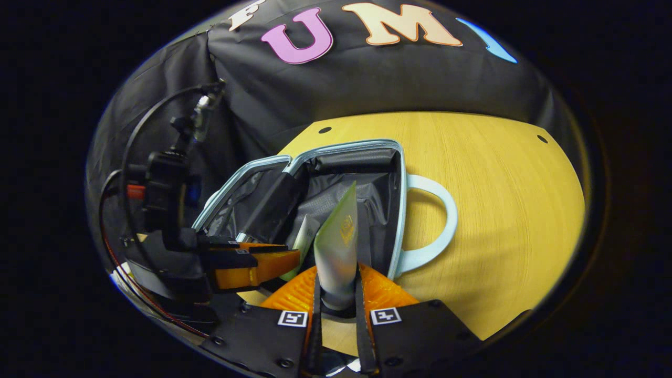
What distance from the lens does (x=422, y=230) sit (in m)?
0.248

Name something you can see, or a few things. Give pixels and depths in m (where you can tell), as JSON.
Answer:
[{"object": "yellow wooden table", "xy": [499, 199]}, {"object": "black mount", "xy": [163, 184]}, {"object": "pale blue handle", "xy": [438, 220], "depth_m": 0.248}, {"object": "suitcase", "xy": [401, 210], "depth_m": 0.202}]

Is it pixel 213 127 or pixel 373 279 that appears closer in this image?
pixel 373 279

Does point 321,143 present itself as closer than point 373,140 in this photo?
No

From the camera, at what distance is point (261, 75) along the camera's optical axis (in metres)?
0.521

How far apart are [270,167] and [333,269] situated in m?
0.430

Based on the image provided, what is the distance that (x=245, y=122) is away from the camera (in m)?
0.735

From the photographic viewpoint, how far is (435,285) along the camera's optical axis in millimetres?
174

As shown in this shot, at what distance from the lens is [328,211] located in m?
0.318

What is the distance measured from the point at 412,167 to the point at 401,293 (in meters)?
0.344

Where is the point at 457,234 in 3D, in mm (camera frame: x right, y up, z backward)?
(200, -78, -216)

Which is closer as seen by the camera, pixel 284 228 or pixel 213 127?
pixel 284 228

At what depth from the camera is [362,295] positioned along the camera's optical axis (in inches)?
3.40

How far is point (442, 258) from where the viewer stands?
0.200 metres

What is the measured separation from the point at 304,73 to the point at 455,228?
75.2cm

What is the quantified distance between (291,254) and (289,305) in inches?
5.31

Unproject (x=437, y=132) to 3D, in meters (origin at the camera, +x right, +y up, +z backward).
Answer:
(0.318, 0.217, -0.422)

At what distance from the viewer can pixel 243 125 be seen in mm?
747
